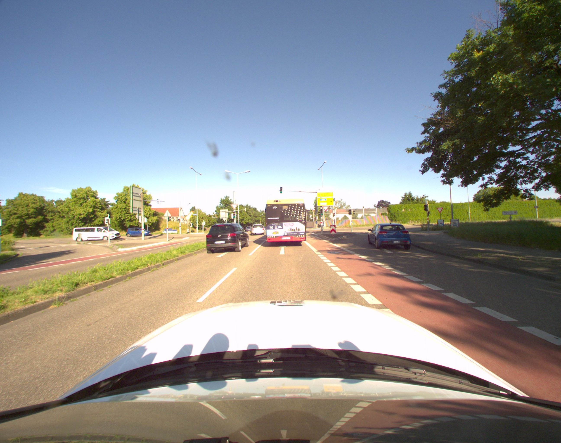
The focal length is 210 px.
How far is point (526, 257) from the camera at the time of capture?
715 cm

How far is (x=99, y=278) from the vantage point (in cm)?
596

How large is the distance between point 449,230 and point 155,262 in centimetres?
2263

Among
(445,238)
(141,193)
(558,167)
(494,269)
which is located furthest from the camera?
(141,193)

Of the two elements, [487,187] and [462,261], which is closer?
[462,261]

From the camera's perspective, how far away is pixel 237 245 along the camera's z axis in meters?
11.4

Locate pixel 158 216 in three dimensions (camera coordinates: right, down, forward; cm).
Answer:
(-3620, -116, 6023)

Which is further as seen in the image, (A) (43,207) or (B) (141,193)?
(A) (43,207)

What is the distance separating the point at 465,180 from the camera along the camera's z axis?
42.4 feet

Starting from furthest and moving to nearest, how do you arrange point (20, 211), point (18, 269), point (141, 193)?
point (20, 211), point (141, 193), point (18, 269)

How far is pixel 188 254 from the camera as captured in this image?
1086cm

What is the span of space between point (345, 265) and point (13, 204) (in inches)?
3054

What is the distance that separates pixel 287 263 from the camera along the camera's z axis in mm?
7902

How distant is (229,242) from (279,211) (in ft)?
11.8

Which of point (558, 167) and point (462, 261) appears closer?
point (462, 261)

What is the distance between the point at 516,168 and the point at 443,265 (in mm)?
11381

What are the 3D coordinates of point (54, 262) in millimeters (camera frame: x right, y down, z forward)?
(-12981, 2345, 11831)

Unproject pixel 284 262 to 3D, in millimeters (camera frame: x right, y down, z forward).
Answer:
(20, 1604, 8038)

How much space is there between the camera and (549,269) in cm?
575

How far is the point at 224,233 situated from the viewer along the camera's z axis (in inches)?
433

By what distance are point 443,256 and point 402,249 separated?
2.50 m

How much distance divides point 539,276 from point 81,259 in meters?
20.1

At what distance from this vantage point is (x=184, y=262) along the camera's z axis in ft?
29.8
